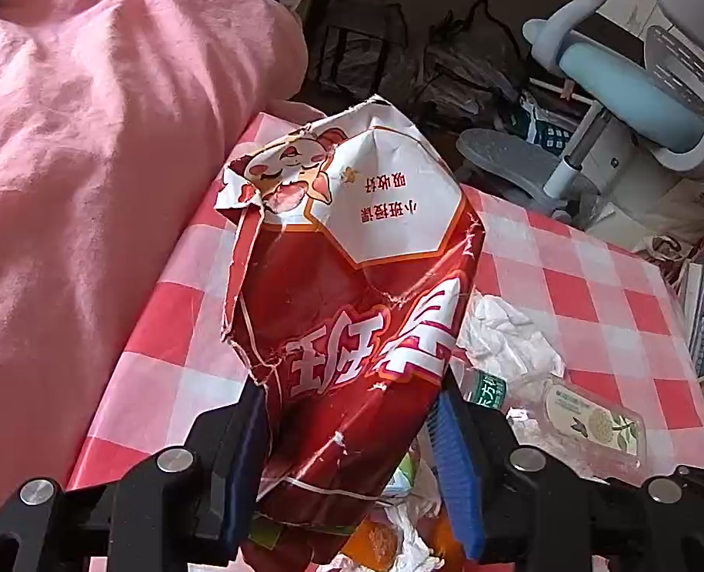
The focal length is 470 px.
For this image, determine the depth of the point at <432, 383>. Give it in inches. 4.0
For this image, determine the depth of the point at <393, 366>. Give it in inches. 4.0
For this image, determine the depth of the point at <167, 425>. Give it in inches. 9.1
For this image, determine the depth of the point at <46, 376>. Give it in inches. 8.0
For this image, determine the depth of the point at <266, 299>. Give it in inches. 4.3
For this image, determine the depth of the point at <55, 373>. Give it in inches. 8.2
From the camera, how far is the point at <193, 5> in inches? 16.7
